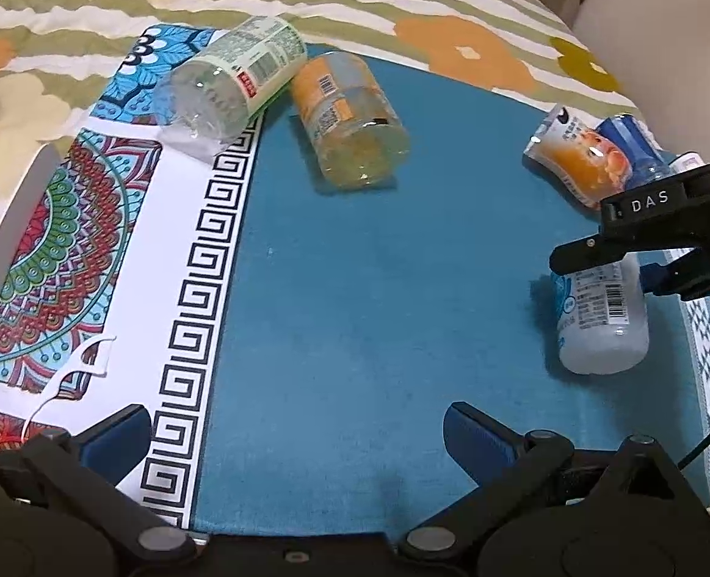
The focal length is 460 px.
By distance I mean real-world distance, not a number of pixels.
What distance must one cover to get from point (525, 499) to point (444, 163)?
0.975 feet

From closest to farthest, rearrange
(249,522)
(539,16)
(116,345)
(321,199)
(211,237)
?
(249,522) → (116,345) → (211,237) → (321,199) → (539,16)

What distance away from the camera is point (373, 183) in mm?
300

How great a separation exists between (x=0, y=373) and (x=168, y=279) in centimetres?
10.7

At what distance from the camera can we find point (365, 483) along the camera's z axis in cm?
21.2

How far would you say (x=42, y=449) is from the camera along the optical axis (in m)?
0.08

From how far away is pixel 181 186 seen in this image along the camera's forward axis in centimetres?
26.6

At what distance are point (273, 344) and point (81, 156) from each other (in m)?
0.18

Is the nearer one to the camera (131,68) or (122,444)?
(122,444)

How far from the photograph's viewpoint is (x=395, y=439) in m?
0.23

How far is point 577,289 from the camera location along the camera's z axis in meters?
0.26

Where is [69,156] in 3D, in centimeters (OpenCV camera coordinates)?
(-18.1, -8.8, 24.3)

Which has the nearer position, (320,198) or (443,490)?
(443,490)

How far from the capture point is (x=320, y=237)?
27.5cm

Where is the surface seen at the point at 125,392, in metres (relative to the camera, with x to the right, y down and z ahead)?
(-0.112, 0.051, 0.200)

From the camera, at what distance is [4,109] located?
1.559 ft

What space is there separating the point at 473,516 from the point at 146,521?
0.05m

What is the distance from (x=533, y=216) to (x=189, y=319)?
0.861 ft

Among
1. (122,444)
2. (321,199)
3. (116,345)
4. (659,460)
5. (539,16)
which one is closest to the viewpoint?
(659,460)

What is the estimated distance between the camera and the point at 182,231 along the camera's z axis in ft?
0.82

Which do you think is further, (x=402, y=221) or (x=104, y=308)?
(x=402, y=221)

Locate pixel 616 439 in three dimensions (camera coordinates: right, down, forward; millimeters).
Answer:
(182, 100, 263)

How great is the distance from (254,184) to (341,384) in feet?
0.45
